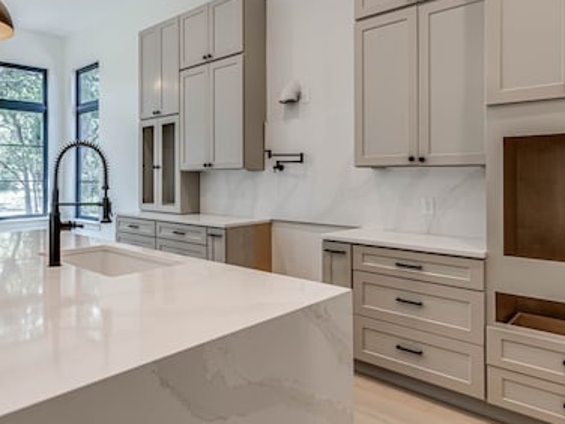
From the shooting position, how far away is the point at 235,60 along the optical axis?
3.60 metres

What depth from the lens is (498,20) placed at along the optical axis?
2284mm

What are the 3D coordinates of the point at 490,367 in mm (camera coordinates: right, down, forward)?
(956, 724, 2386)

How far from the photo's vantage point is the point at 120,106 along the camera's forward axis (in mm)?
5164

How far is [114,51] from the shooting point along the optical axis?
526cm

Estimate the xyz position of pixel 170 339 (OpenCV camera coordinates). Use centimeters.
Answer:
(-25, 28, 100)

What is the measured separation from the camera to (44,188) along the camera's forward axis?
6.13 meters

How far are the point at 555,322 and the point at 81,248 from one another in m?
2.28

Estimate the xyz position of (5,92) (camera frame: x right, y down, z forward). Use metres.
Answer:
(-3.70, -1.59, 5.56)

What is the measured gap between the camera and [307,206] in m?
3.58

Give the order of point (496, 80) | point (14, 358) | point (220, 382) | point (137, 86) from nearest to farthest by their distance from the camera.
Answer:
point (14, 358) < point (220, 382) < point (496, 80) < point (137, 86)

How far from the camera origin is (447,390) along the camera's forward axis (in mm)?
2610

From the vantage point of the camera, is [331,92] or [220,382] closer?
[220,382]

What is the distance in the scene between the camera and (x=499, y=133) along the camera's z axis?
7.66 feet

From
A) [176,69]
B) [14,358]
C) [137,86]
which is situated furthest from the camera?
[137,86]

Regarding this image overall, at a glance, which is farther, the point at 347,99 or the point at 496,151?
the point at 347,99

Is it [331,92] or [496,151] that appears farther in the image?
[331,92]

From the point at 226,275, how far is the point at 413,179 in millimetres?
1823

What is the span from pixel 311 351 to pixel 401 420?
53.4 inches

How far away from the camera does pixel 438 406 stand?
2590 millimetres

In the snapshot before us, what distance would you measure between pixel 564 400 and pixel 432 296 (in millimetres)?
648

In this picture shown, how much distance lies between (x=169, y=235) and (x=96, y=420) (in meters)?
3.08

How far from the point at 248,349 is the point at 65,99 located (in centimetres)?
610
